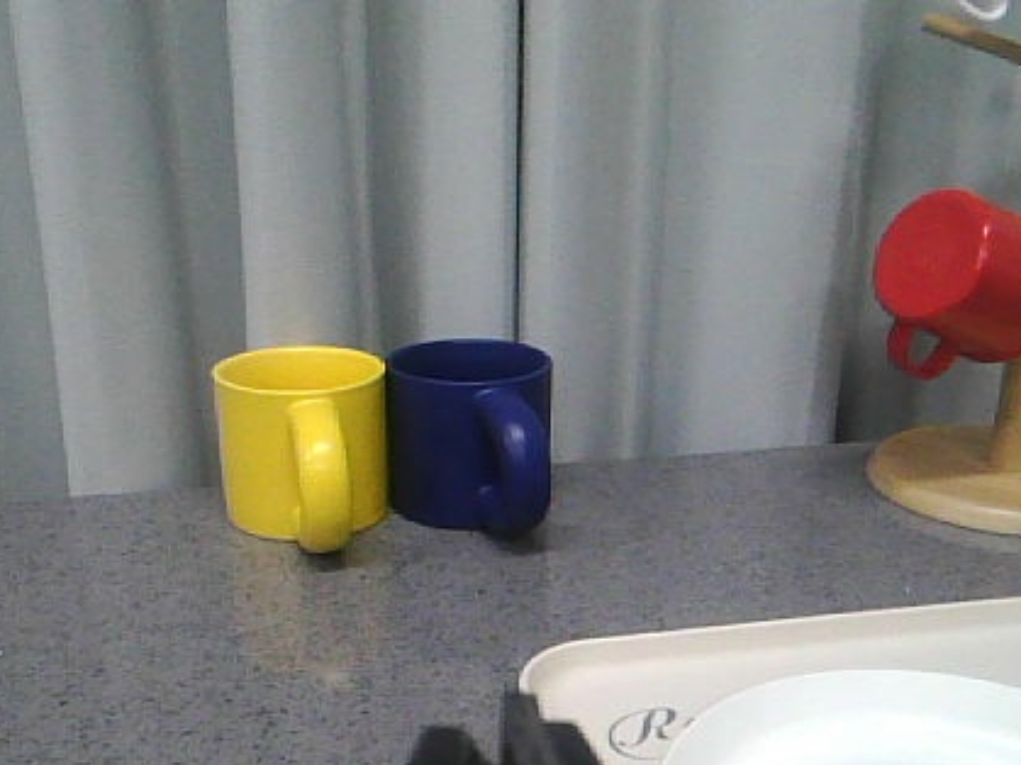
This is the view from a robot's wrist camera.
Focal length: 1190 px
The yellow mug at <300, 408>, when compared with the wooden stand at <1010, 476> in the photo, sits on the left.
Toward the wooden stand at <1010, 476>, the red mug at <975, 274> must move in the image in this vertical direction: down.
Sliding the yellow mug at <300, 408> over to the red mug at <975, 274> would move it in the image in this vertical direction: up.
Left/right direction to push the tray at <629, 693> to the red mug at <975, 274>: right.
